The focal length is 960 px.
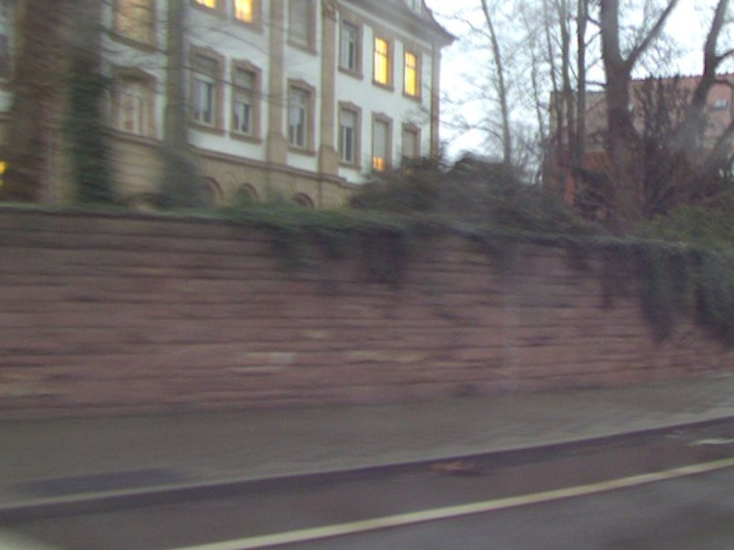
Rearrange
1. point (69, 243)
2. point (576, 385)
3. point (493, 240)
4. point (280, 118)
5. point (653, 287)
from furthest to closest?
point (280, 118), point (653, 287), point (576, 385), point (493, 240), point (69, 243)

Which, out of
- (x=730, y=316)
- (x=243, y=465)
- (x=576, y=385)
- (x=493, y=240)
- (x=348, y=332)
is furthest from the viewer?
(x=730, y=316)

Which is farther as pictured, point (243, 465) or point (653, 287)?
point (653, 287)

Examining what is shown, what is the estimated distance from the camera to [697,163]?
24540mm

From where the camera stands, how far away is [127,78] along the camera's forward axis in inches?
495

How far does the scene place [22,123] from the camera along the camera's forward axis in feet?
55.0

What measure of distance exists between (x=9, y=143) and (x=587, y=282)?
380 inches

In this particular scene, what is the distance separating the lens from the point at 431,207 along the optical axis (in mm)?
15264

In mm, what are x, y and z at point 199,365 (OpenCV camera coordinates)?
(-2011, 1080, 12214)

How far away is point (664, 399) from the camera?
1392 centimetres

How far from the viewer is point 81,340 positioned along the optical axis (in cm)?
1170

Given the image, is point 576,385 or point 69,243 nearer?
point 69,243

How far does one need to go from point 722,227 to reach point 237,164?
2348 cm

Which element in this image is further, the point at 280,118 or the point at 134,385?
the point at 280,118

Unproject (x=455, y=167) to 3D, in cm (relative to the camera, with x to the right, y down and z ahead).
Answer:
(142, -162, 1497)

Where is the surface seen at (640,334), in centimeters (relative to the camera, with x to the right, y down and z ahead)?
(481, 101, 1630)

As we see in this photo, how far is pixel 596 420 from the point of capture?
38.8 ft

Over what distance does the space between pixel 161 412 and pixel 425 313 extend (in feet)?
12.6

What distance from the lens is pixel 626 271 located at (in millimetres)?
15815

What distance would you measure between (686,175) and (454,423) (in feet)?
53.5

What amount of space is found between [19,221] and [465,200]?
679 cm

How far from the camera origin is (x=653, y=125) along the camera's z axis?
29.1 meters

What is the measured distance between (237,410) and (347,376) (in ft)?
5.34
